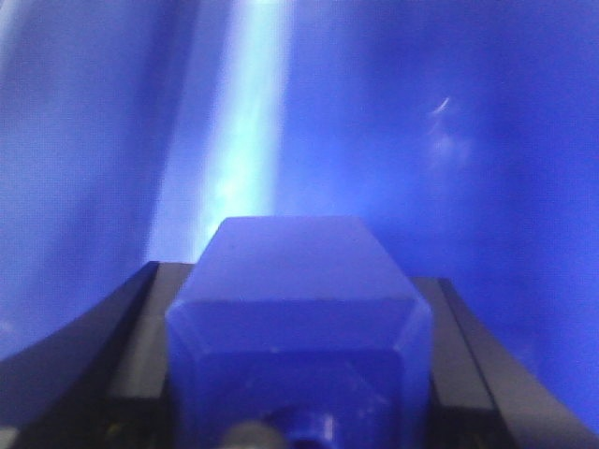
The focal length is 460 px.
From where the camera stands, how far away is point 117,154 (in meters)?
0.35

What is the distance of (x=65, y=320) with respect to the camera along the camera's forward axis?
0.30m

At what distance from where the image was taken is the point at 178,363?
0.238 feet

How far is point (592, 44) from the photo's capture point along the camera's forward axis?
32.6 cm

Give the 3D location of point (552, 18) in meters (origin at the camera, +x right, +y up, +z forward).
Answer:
(0.203, 0.143, 0.356)

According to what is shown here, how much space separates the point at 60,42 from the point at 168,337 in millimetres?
282

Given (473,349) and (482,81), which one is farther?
(482,81)

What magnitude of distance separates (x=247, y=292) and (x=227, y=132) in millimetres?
314

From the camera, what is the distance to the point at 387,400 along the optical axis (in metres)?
0.07

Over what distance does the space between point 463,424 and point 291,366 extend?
0.03 m

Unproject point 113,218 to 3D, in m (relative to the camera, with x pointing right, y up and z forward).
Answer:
(-0.128, -0.010, 0.344)

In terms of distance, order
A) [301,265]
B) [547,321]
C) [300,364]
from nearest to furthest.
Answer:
[300,364] → [301,265] → [547,321]

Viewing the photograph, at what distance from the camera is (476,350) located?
0.09 meters

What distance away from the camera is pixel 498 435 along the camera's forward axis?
0.07 meters

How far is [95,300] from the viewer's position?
0.33 metres

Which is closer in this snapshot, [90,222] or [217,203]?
[90,222]

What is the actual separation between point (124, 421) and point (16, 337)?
225 millimetres

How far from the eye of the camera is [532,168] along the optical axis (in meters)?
0.33

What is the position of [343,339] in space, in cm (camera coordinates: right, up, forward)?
(0.9, -2.1, 7.1)

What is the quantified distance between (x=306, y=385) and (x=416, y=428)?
20 millimetres

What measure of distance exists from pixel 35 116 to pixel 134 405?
250mm

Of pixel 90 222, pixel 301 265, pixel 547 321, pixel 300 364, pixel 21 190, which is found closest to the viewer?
pixel 300 364

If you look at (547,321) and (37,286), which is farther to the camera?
(547,321)
